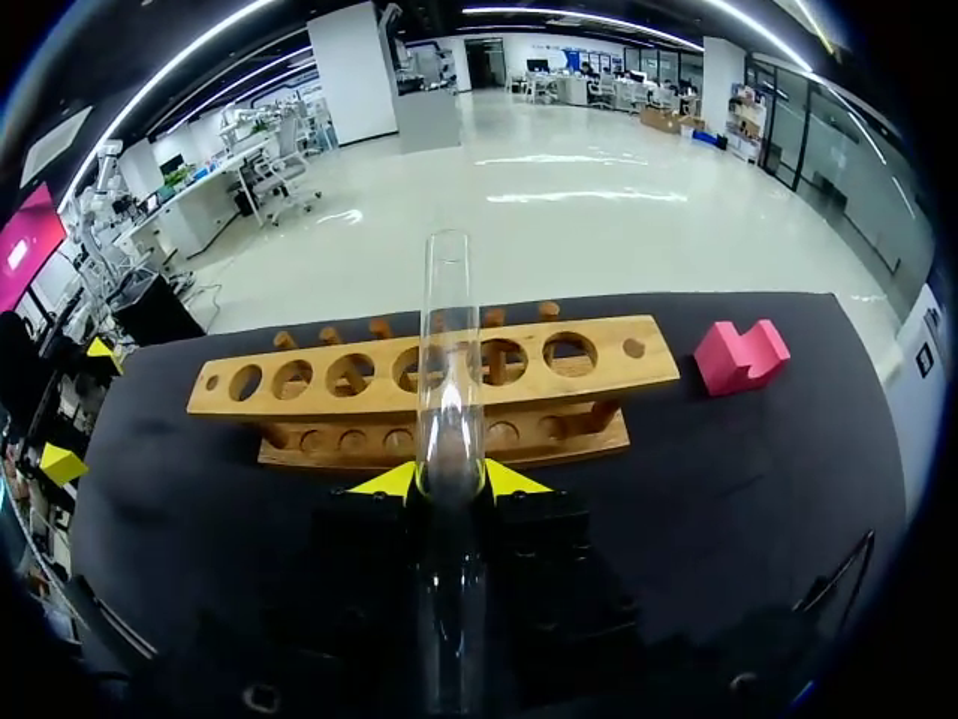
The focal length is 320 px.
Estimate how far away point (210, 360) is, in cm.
25.4
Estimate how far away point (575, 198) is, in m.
2.031
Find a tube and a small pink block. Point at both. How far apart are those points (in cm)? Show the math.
Tube: at (451, 450), depth ≈ 9.1 cm
Small pink block: at (723, 358), depth ≈ 16.4 cm
Difference across the image ≈ 18.8 cm
Depth difference = 16.4 − 9.1 = 7.3 cm
Total distance = √(difference across the image² + depth difference²) = √(18.8² + 7.3²) = 20.2 cm
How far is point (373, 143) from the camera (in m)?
3.734
